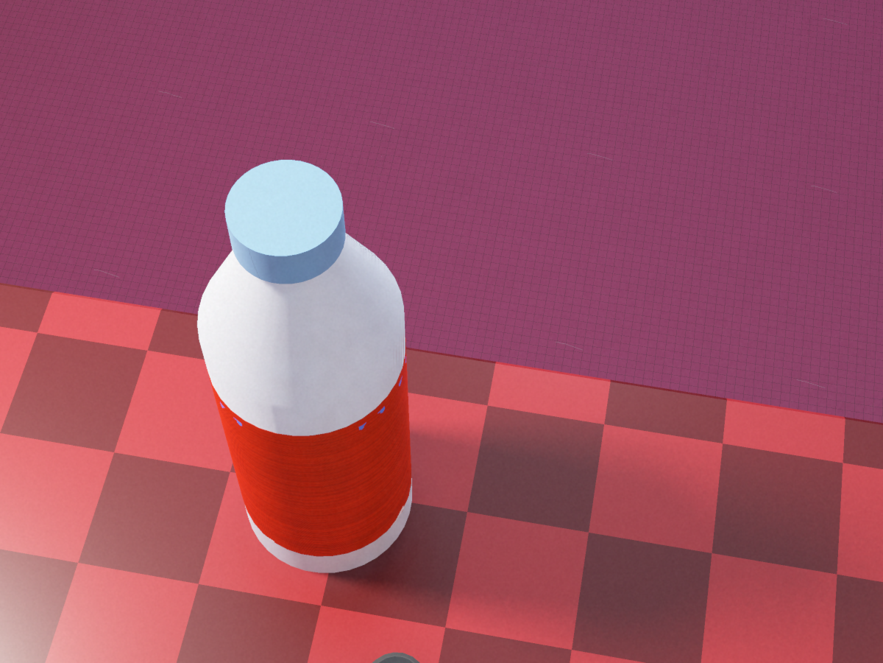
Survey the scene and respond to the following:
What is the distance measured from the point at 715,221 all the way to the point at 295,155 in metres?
0.483

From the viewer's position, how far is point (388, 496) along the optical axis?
1.608 ft

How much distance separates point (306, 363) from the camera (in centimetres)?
40.7

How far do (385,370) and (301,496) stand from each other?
0.211 feet

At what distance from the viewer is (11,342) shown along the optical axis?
0.566 metres

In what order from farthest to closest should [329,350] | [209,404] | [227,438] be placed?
[209,404], [227,438], [329,350]

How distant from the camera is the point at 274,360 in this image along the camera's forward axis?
406mm

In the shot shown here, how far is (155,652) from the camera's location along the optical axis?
1.657 feet

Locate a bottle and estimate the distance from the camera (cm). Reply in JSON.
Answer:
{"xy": [309, 372], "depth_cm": 40.8}

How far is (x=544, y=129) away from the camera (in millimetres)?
1749

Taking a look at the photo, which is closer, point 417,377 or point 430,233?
point 417,377

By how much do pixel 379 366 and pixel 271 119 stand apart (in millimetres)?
1374

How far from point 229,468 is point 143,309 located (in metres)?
0.077

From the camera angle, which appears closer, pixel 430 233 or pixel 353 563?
pixel 353 563

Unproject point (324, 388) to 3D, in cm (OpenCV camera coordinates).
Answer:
(-3.2, 1.6, 41.2)

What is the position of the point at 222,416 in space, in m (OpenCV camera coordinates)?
(-0.066, 0.025, 0.451)

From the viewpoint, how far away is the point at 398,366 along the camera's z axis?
1.426 feet

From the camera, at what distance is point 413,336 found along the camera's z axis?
63.26 inches
